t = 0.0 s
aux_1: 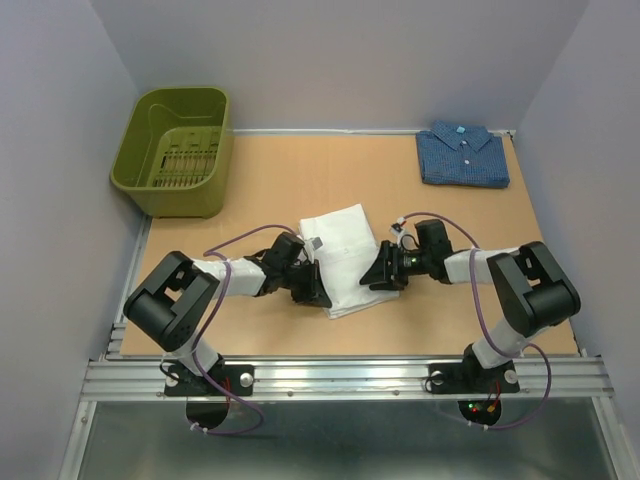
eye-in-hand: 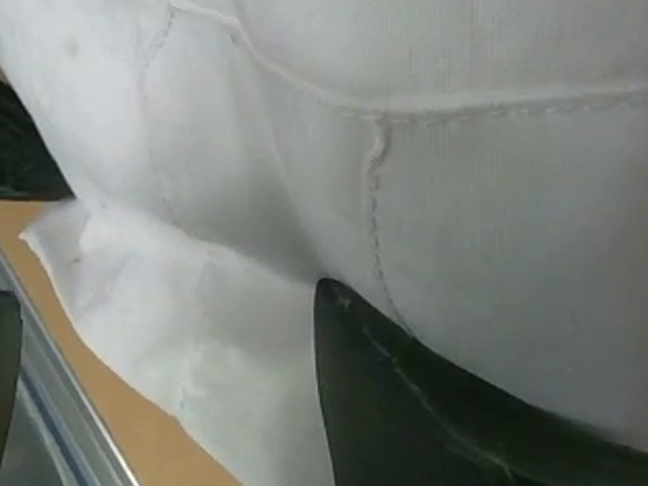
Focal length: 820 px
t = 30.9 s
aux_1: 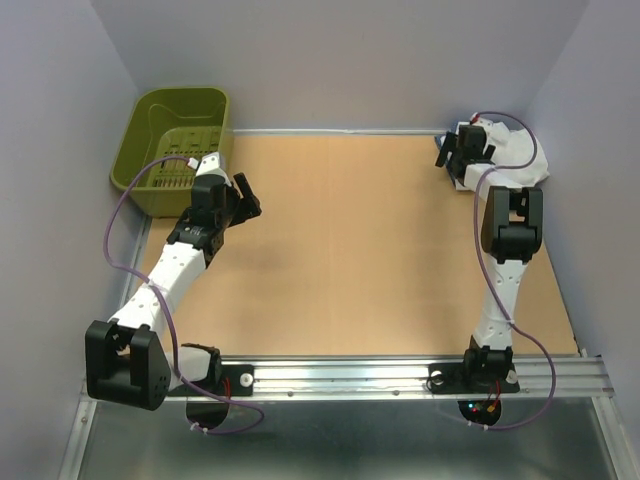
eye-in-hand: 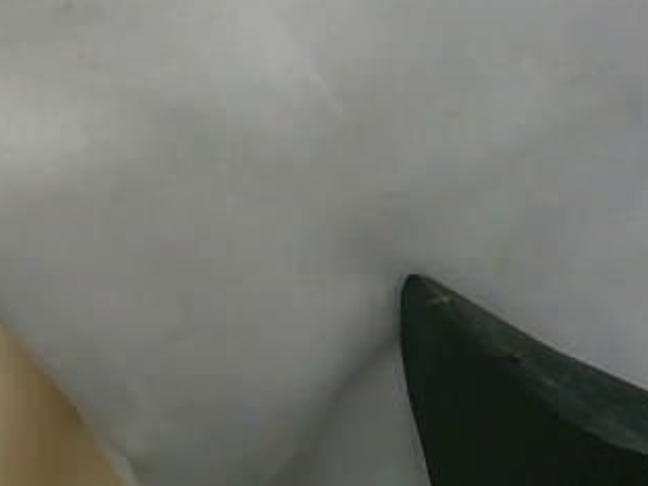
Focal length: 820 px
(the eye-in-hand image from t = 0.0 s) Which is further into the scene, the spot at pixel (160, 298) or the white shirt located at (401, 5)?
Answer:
spot at pixel (160, 298)
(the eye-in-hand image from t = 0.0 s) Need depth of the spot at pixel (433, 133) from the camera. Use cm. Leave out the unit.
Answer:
10.8
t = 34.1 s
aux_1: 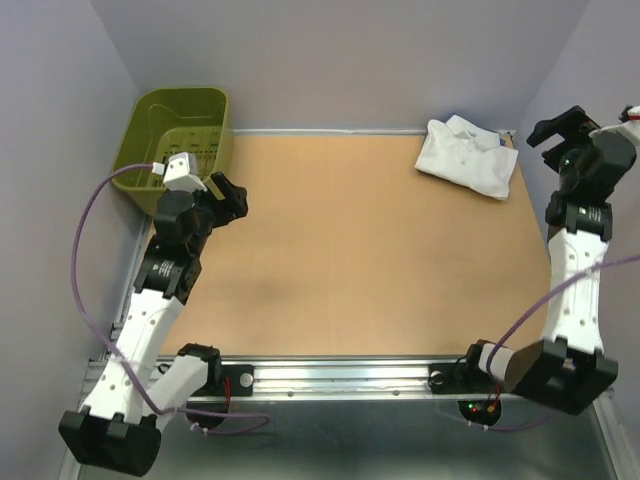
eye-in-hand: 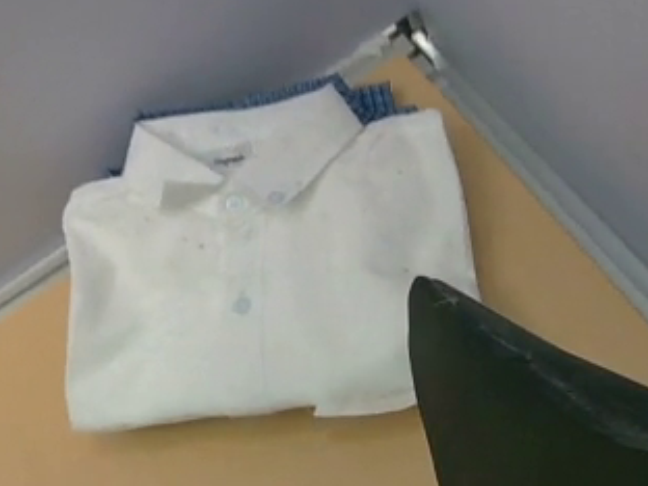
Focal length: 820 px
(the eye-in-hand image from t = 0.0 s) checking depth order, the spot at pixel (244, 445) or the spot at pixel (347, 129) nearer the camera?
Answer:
spot at pixel (347, 129)
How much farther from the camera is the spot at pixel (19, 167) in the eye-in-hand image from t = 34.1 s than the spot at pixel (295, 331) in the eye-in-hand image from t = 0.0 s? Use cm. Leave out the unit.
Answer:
41.3
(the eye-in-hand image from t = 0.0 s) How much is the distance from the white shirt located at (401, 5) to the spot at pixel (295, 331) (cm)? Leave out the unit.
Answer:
7.8
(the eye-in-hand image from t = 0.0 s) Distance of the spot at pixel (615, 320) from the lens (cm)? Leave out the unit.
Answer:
10.1
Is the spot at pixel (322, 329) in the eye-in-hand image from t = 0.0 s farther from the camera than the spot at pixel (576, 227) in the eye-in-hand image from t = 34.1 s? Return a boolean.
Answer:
false
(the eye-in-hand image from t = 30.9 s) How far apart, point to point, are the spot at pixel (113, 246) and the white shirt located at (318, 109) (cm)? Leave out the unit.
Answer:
4.4
